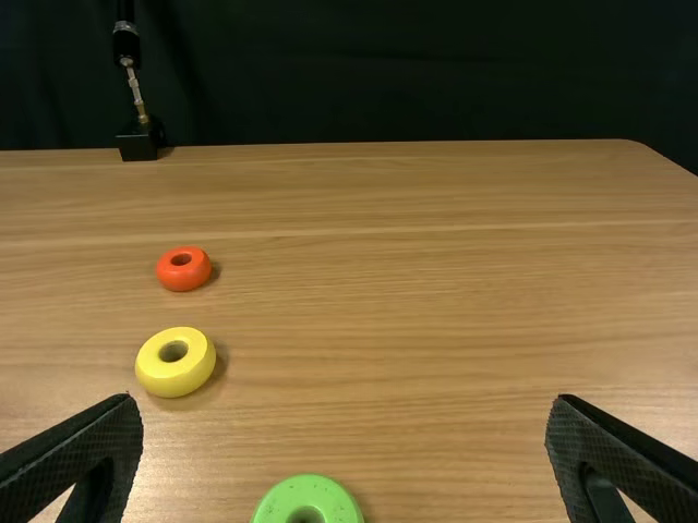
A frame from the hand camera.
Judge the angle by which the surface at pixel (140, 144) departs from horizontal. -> approx. 75 deg
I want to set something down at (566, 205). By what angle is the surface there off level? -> approx. 0 deg
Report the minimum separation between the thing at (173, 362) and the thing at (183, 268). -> approx. 61 mm
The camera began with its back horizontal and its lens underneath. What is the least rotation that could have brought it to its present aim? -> approx. 53 deg
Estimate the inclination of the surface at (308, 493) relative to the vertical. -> approx. 87 deg
